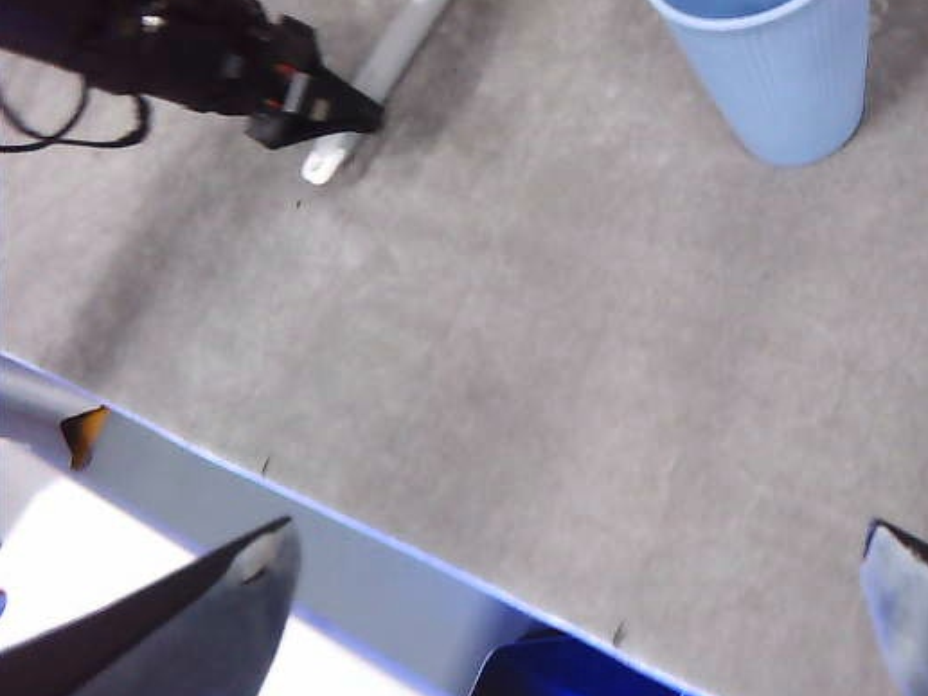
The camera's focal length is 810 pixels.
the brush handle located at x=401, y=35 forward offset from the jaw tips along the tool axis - 42cm
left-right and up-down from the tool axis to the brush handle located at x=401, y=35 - Left by 11cm / up by 9cm
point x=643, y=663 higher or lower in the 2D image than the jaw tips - Lower
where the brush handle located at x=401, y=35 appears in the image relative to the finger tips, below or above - Above
